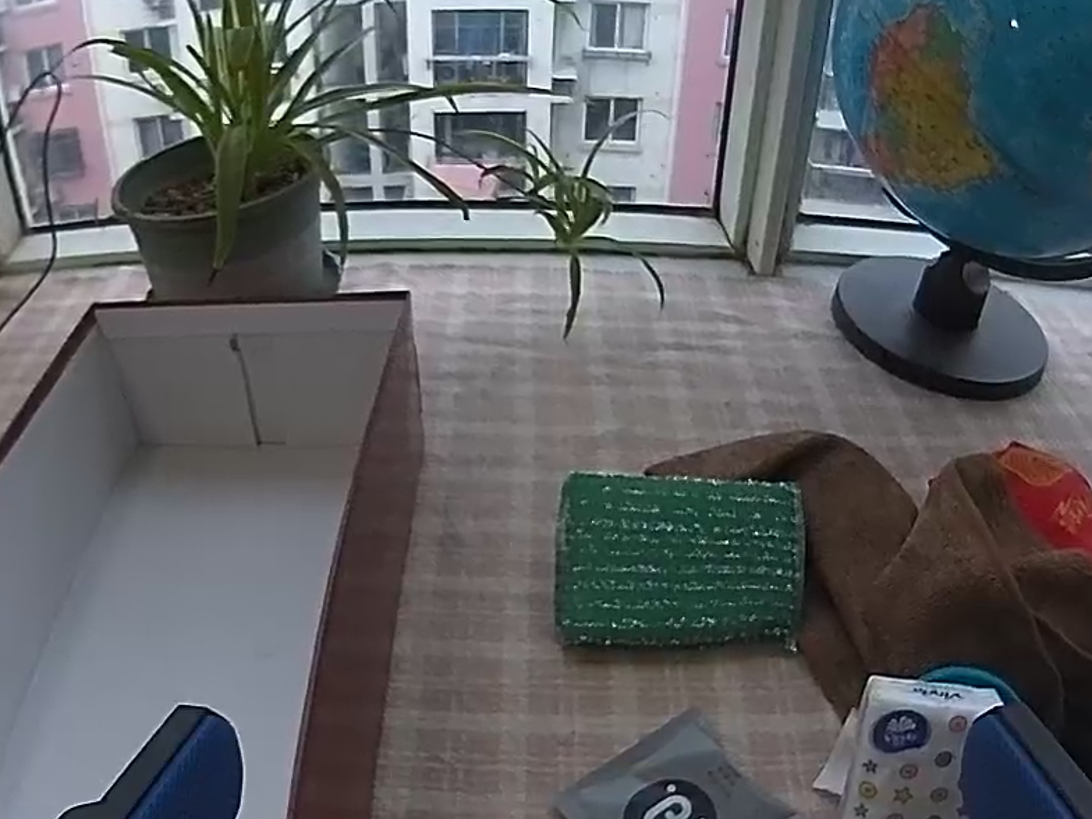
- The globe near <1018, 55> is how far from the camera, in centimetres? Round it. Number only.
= 37
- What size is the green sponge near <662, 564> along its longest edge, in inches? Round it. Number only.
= 5
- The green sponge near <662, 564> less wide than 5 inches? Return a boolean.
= true
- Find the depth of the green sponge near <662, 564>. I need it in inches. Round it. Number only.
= 15
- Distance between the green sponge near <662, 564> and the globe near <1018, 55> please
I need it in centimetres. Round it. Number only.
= 32
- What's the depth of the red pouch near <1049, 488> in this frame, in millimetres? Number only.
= 421
